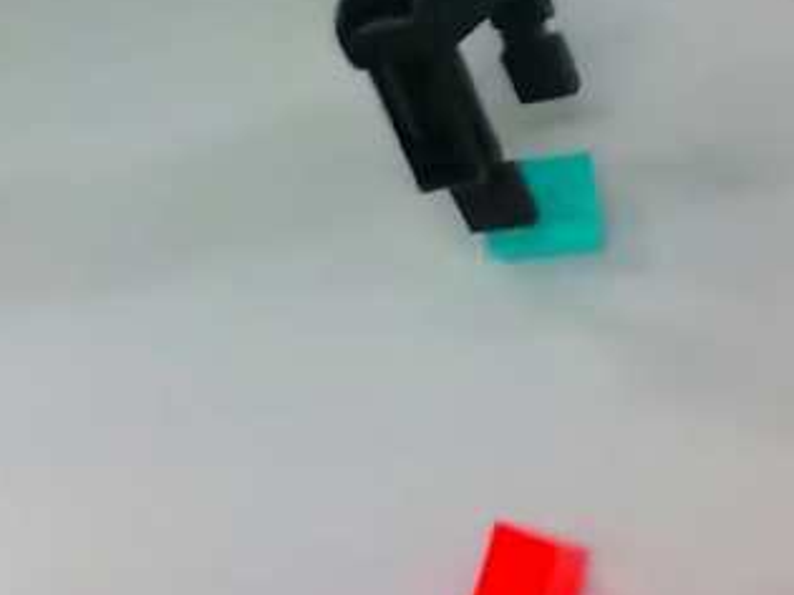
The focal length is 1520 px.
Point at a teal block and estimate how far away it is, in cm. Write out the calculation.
Pixel: (553, 207)
Edge pixels: (534, 156), (543, 259)
Size in pixels = √((543 − 534)² + (259 − 156)²) = 103 px
Physical size ≈ 3.1 cm
Distance = focal length × physical size ÷ size in pixels = 1520 × 3.1 ÷ 103 = 45.7 cm
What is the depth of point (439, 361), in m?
0.406
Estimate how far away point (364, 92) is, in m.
0.505
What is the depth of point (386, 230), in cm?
45.0
